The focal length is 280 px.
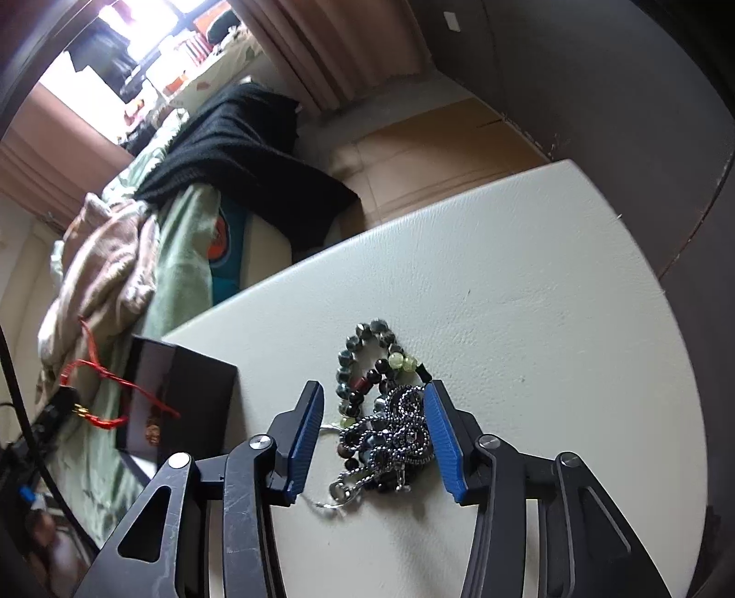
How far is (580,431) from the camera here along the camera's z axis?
3.96 inches

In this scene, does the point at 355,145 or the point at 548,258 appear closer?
the point at 548,258

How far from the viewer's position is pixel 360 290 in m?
0.180

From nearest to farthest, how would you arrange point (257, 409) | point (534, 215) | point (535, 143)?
point (534, 215)
point (257, 409)
point (535, 143)

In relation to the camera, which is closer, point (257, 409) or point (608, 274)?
point (608, 274)

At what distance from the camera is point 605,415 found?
0.317 ft

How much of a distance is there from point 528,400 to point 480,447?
0.062 meters

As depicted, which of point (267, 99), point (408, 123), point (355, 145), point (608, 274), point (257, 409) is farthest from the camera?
point (355, 145)

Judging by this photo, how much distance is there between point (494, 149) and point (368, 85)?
811 millimetres

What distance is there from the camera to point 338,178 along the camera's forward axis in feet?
3.102

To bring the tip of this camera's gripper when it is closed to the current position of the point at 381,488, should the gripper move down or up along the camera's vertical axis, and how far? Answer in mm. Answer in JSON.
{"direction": "down", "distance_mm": 51}

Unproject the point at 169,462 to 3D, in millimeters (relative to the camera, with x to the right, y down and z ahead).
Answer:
(-61, 44, 60)

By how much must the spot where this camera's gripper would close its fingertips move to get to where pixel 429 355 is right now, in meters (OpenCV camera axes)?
(0.030, -0.015, 0.019)

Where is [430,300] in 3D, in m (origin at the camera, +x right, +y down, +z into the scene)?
(0.033, -0.009, 0.158)

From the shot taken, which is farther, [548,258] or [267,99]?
[267,99]

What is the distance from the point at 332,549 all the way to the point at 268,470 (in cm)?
10.8

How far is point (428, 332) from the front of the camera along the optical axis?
153 millimetres

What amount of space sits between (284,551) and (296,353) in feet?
0.466

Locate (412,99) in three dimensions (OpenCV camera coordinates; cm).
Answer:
(18.5, -97.6, 98.9)

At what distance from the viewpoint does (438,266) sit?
0.163 meters

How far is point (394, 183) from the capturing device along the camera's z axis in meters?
0.825

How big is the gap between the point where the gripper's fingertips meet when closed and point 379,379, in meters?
0.015

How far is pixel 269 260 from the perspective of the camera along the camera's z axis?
60.9 cm

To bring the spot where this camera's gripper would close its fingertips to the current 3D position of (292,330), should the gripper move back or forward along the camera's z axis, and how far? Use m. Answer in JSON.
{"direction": "forward", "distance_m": 0.063}

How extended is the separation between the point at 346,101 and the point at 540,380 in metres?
1.487

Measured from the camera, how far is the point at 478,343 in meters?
0.139

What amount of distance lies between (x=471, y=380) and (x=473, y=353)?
1.4 cm
